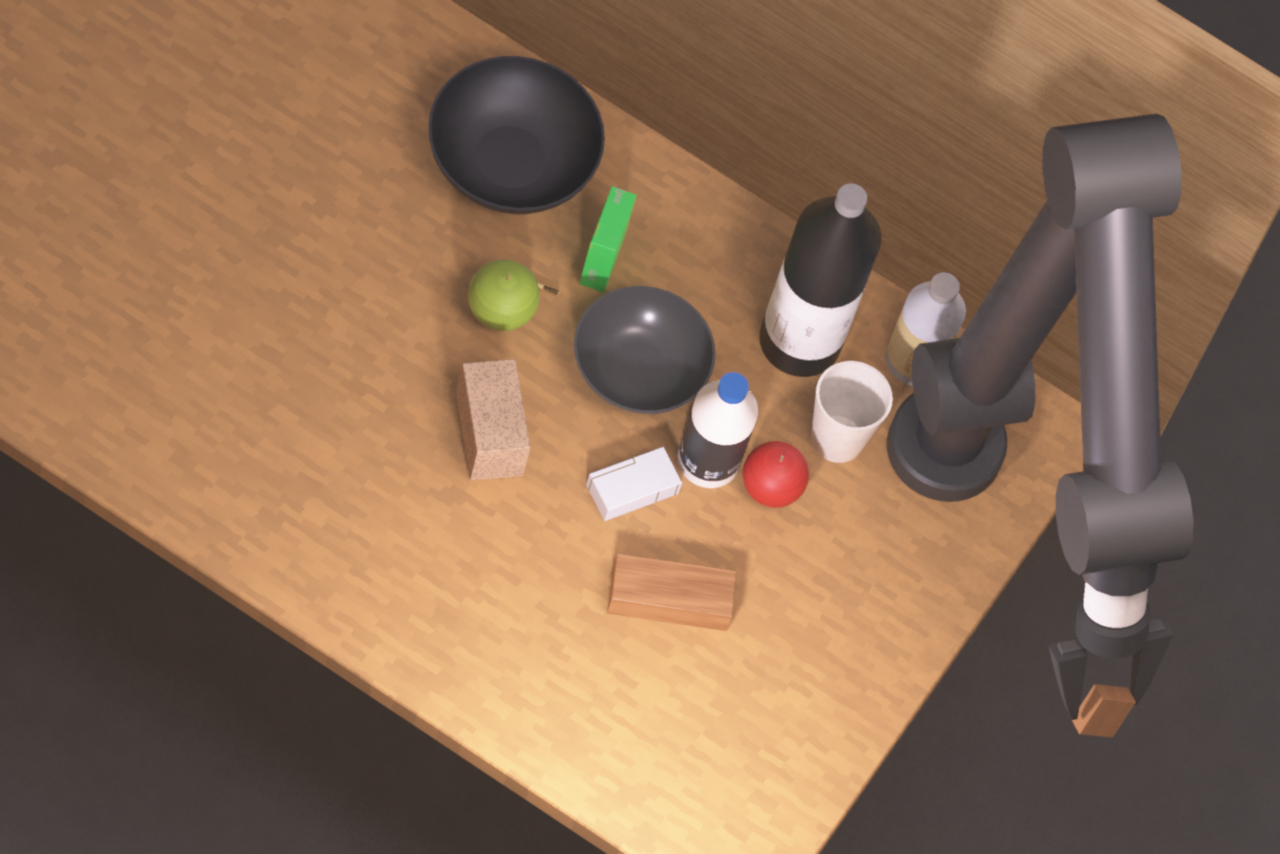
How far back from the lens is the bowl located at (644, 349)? 17.2 feet.
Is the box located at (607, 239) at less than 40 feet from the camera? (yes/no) Yes.
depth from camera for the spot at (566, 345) 17.2 feet.
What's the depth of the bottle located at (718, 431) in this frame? 16.7 feet.
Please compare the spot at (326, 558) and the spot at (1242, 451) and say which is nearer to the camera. The spot at (326, 558).
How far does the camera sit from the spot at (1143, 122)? 15.0 feet.
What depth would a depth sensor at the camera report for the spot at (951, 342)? 16.7 feet.
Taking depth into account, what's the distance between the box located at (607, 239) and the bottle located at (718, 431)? 0.8 feet.
